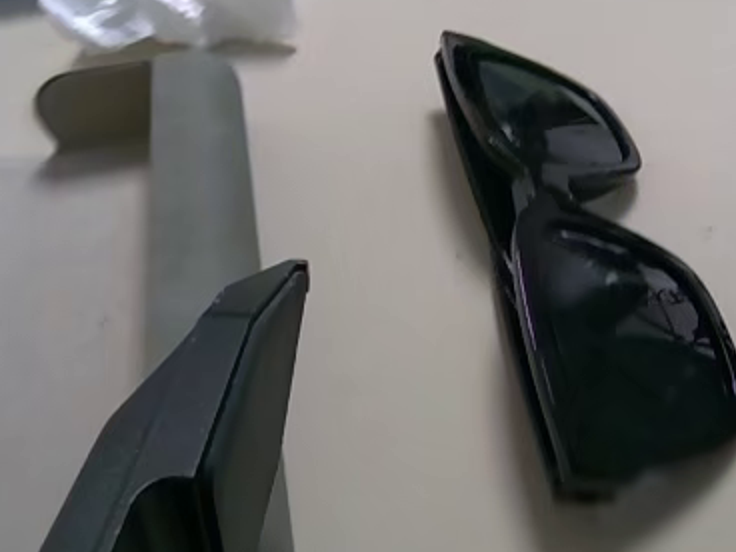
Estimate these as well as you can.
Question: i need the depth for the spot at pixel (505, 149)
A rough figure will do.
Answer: 0.20 meters

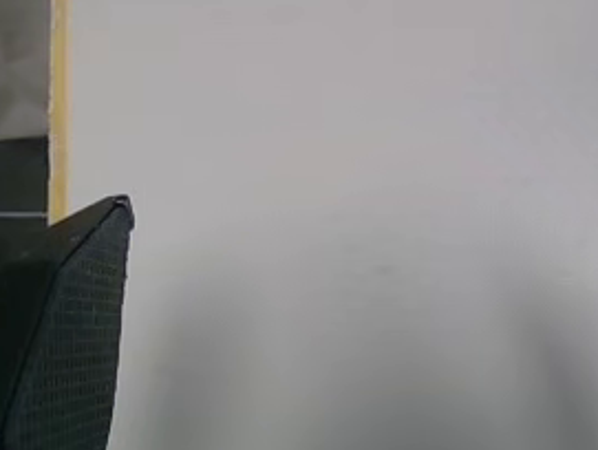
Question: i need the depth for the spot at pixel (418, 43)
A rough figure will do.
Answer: 0.28 meters

